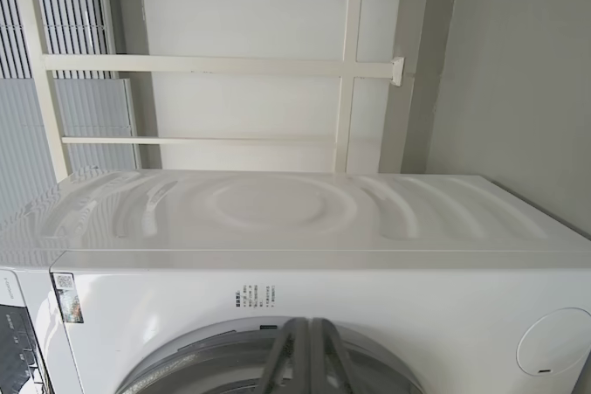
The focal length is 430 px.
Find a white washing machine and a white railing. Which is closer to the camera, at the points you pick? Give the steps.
White washing machine: at (132, 288), depth: about 46.4 cm
White railing: at (46, 63), depth: about 95.9 cm
Comparison: 46.4 < 95.9
Closer: white washing machine
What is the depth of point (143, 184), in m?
0.678
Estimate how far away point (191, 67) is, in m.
0.991
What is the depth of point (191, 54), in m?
1.055
